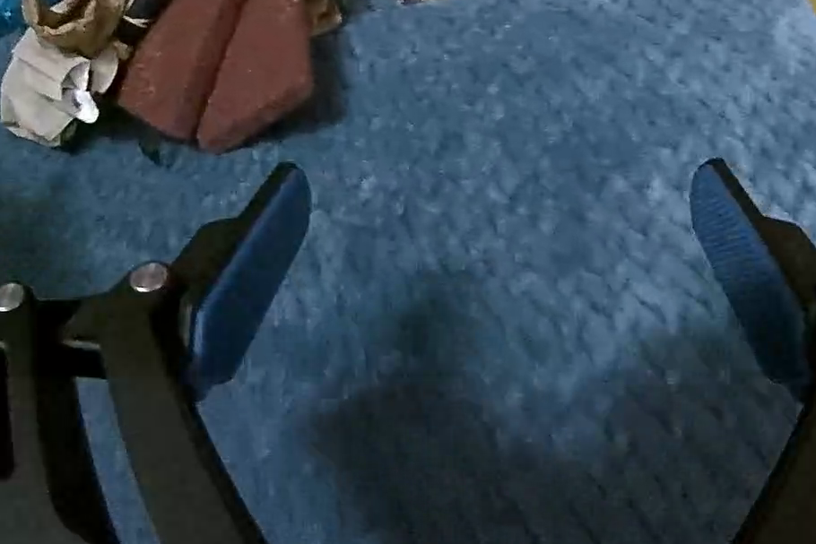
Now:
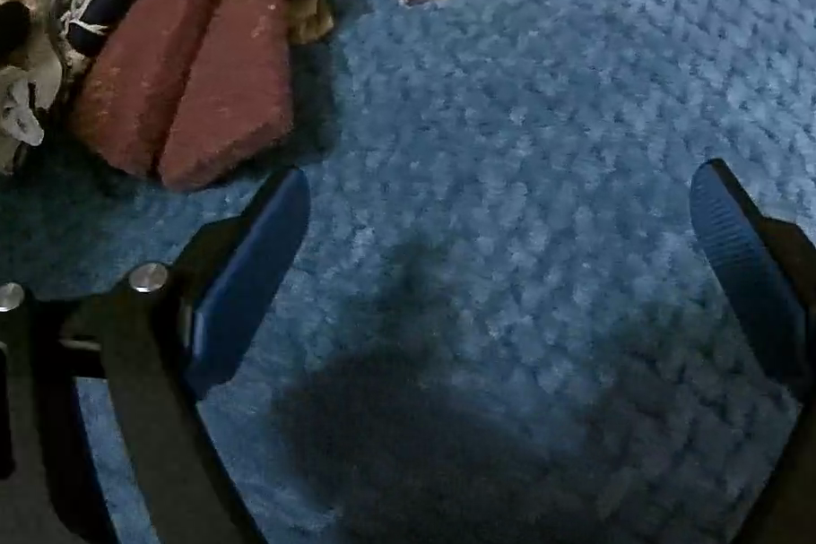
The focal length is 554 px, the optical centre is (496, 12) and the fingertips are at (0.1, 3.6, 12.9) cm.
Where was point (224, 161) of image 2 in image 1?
[255, 123]
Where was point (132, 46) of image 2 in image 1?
[173, 33]
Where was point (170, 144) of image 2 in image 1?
[208, 112]
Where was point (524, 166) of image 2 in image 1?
[498, 125]
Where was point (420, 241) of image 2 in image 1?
[416, 187]
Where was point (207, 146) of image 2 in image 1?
[241, 111]
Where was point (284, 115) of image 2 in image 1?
[306, 84]
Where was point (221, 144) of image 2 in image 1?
[253, 109]
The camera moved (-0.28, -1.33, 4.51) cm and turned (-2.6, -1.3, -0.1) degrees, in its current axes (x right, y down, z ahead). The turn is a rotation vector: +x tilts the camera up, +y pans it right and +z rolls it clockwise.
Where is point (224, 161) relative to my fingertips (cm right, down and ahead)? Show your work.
Same point in image 1: (255, 123)
Lens distortion: too large to triangulate
Estimated depth ≈ 15.4 cm
Right of the camera ≈ -8.5 cm
Down from the camera ≈ 4.7 cm
From the fingertips = (right, down, depth) - fingertips = (-8.5, 4.7, 15.4) - (0.1, 3.6, 12.9) = (-8.6, 1.1, 2.5) cm
Between the fingers? no
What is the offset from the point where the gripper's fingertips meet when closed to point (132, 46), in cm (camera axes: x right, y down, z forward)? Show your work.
Same point in image 1: (173, 33)
Lens distortion: too large to triangulate
Estimated depth ≈ 17.0 cm
Right of the camera ≈ -13.3 cm
Down from the camera ≈ 1.2 cm
From the fingertips = (right, down, depth) - fingertips = (-13.3, 1.2, 17.0) - (0.1, 3.6, 12.9) = (-13.4, -2.4, 4.1) cm
Between the fingers? no
